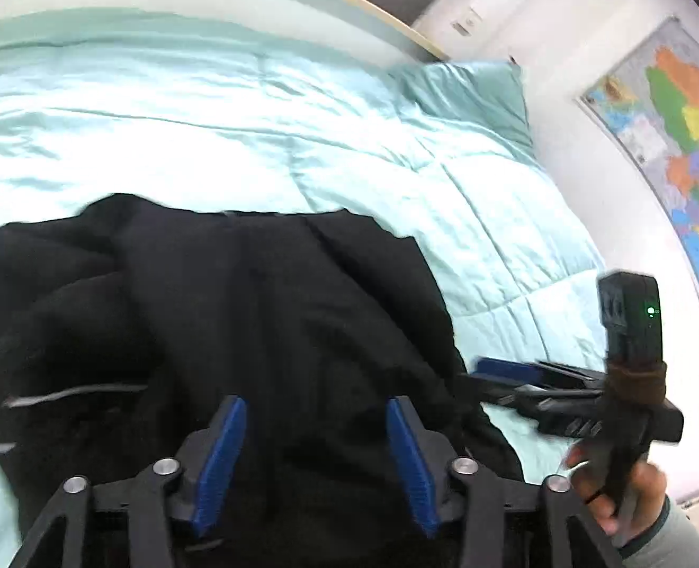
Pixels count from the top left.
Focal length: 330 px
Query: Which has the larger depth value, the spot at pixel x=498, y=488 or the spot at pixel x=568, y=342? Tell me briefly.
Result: I think the spot at pixel x=568, y=342.
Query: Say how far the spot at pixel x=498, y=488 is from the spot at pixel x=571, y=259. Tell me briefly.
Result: I'd say 0.704 m.
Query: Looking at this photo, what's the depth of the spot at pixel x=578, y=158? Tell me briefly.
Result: It's about 0.730 m away.
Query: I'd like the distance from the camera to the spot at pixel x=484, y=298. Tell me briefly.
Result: Maybe 0.539 m.
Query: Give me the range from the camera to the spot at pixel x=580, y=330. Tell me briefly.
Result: Roughly 0.549 m.
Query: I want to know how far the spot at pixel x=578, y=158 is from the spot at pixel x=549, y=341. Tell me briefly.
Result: Best guess: 0.591 m.
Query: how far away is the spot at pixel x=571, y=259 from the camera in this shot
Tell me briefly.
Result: I'd estimate 0.595 m.
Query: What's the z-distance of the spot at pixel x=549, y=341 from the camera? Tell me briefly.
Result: About 0.536 m.
